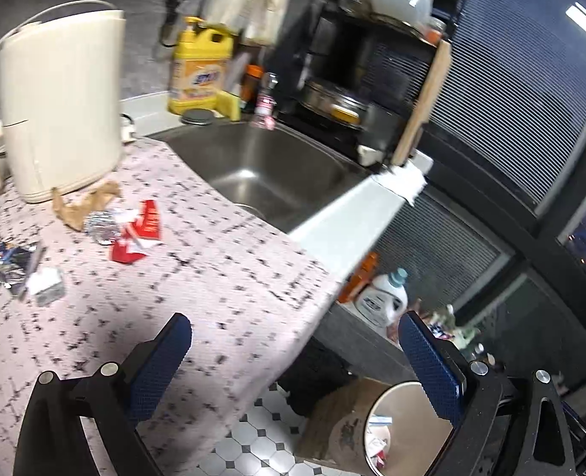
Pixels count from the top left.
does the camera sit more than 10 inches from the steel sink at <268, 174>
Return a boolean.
True
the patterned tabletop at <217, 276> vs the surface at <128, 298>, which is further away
The patterned tabletop at <217, 276>
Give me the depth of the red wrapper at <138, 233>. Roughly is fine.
10 inches
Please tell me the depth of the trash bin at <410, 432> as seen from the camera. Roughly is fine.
19 inches
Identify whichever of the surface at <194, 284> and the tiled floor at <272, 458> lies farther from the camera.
The tiled floor at <272, 458>
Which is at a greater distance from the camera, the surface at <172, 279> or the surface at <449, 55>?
The surface at <449, 55>
